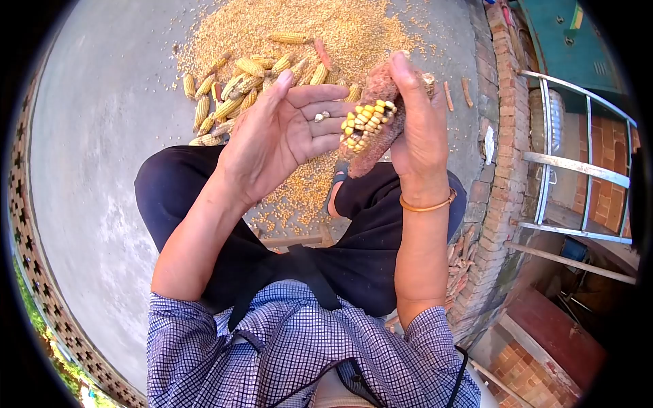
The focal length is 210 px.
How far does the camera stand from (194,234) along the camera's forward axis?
0.184m

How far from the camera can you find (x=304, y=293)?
1.075 feet

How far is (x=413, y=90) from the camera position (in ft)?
0.454

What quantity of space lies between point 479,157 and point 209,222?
1.095 metres

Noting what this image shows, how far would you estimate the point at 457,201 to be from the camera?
0.886ft

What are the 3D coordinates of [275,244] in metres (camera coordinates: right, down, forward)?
(-0.167, 0.138, 0.653)

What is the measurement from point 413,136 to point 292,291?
0.293 meters

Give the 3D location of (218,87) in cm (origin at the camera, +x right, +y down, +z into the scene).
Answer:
(-35.7, -37.6, 54.8)

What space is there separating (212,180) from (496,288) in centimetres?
161.2

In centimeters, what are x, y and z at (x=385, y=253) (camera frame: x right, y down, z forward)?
(9.9, 8.8, 34.4)

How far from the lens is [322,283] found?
34.5 cm

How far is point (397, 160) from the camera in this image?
212mm

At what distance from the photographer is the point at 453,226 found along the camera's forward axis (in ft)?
0.944

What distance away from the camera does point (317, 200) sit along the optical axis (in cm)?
75.0

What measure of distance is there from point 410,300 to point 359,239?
142 millimetres

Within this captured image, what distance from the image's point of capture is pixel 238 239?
36.1 centimetres

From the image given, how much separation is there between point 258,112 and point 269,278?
0.299 metres

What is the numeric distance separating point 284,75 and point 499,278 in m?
1.528
